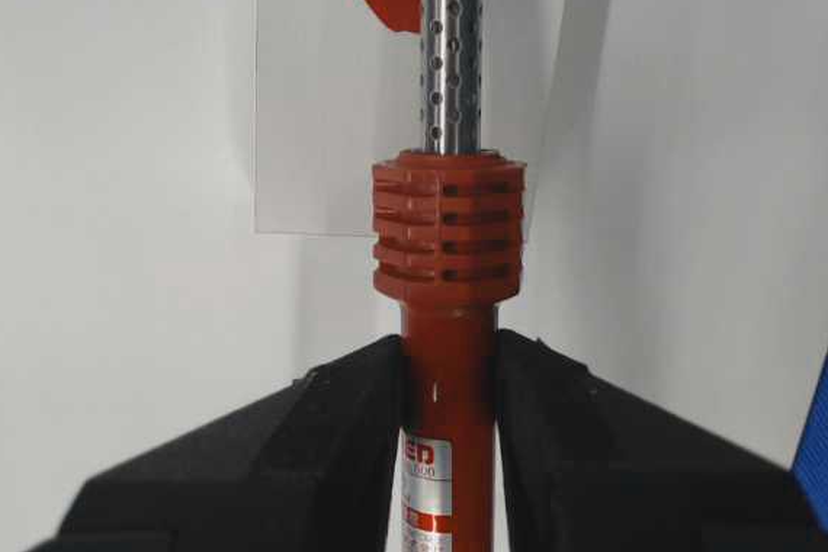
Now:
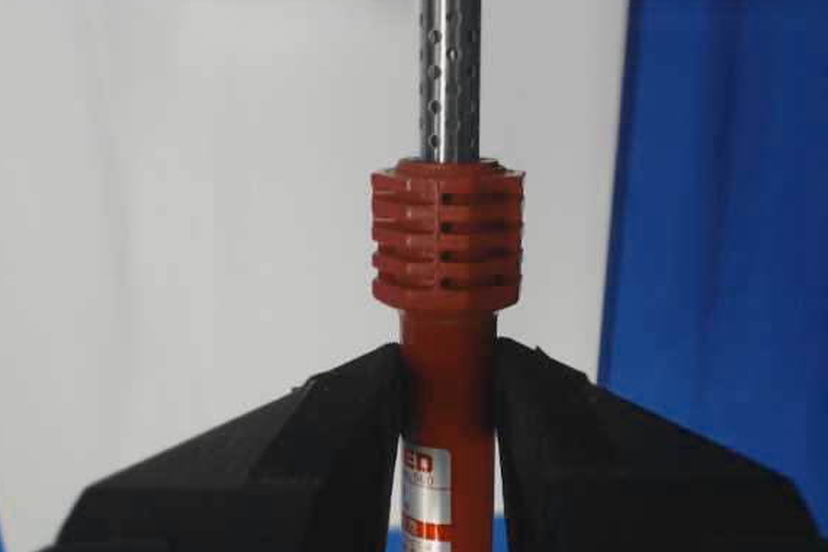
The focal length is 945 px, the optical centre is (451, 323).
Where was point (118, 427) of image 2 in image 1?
out of view
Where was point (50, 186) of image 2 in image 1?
[77, 447]
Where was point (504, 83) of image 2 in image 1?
[684, 351]
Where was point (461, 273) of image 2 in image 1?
moved
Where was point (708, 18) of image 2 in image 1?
out of view
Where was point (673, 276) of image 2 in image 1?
out of view
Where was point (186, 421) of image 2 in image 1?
out of view
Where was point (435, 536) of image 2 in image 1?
moved
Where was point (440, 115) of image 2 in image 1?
moved
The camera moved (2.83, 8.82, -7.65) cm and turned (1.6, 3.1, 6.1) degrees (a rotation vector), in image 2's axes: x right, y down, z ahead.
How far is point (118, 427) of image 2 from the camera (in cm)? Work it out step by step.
Match in image 1: out of view, so can't triangulate
Estimated depth ≈ 33.4 cm
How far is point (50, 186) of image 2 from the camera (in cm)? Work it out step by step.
Match in image 1: (77, 447)
Lens distortion: small
Without the rotation = (77, 447) rotated by (-1.6, -3.1, -6.1) degrees = (32, 520)
Shift in y = 520 - 186 = 334 px
Pixels from centre = 520 - 323 = 197 px
Depth = (focal length × move down - pixels from centre × move ahead) / shift = (945 × 8.82 - 197 × (-7.65)) / 334 = (8334.9 - (-1507.05)) / 334 = 9841.95 / 334 = 29.5 cm
